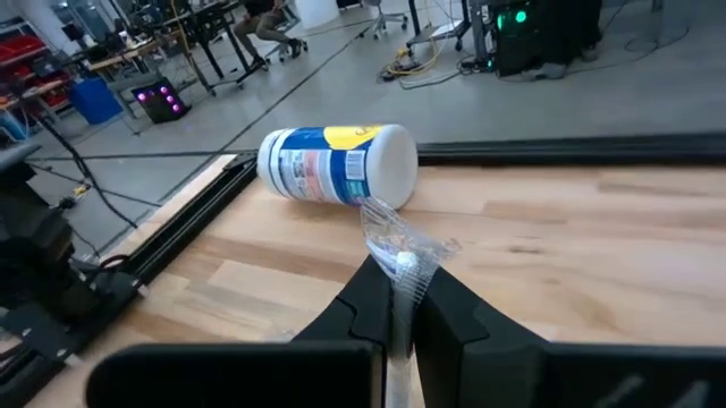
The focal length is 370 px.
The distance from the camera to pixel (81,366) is 442 millimetres.
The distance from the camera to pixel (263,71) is 5120 millimetres.
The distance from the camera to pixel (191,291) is 490 millimetres.
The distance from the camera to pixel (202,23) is 4539 millimetres.
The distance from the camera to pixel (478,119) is 2407 millimetres.
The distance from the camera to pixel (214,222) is 614 millimetres.
